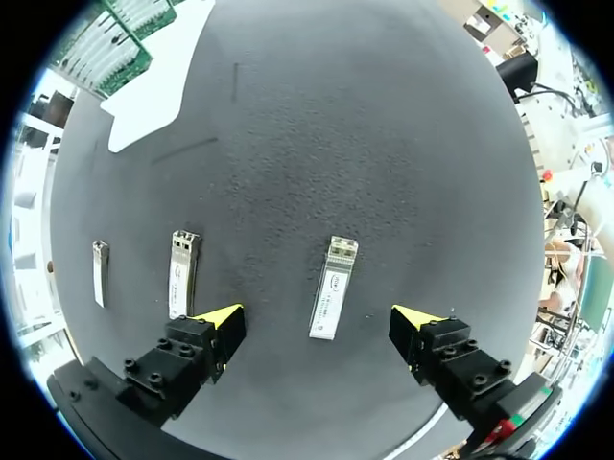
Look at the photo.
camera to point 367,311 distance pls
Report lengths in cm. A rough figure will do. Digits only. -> 11
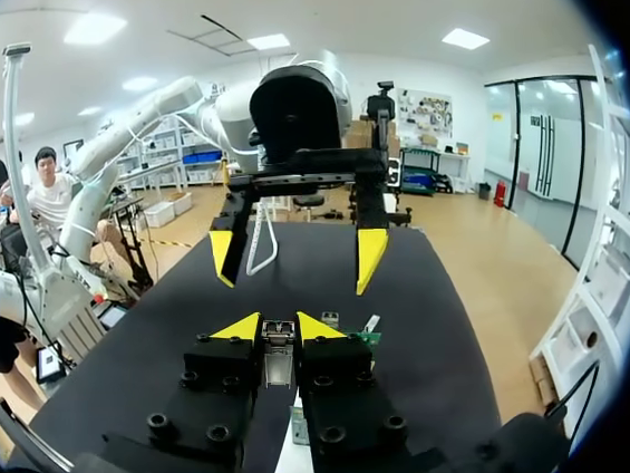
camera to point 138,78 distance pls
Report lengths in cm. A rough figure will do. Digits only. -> 297
